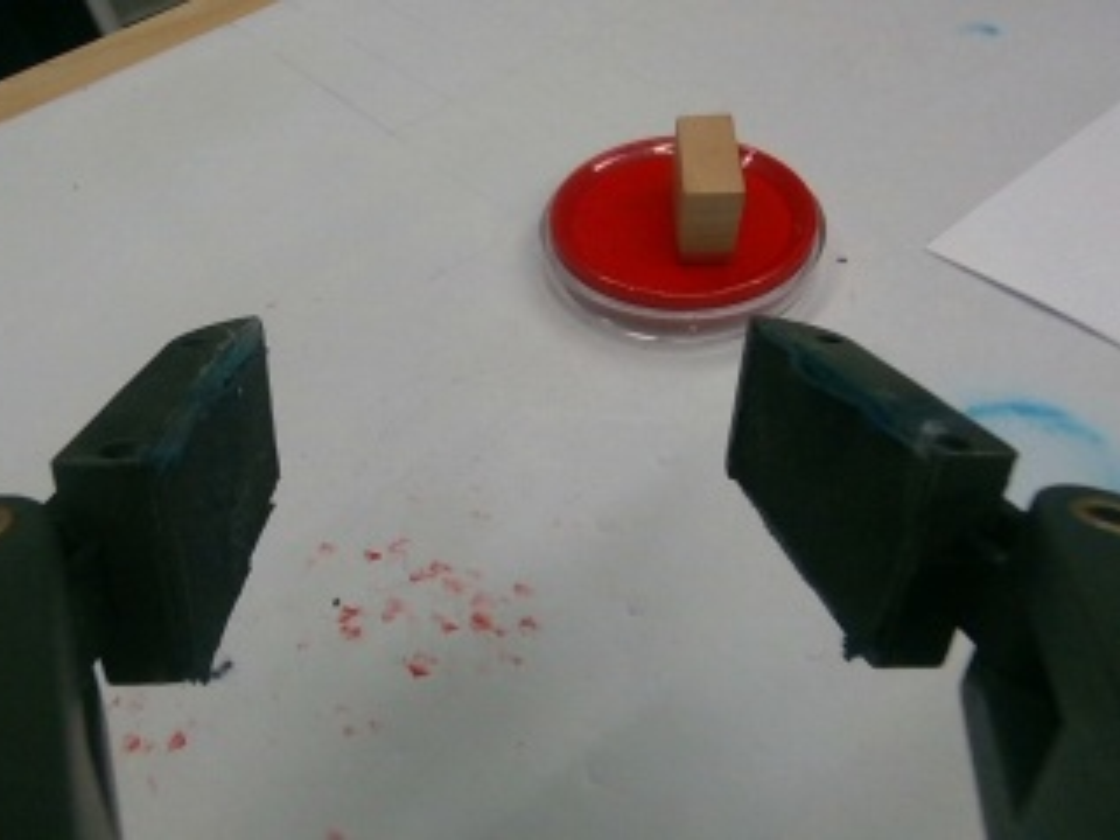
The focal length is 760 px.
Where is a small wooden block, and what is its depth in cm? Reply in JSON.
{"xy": [708, 169], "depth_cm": 19.5}
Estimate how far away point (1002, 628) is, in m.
0.071
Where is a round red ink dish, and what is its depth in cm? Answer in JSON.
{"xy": [663, 299], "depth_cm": 20.1}
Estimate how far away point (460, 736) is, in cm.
15.2
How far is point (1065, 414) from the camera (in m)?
0.179
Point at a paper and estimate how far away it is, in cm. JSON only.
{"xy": [1086, 236], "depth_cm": 21.2}
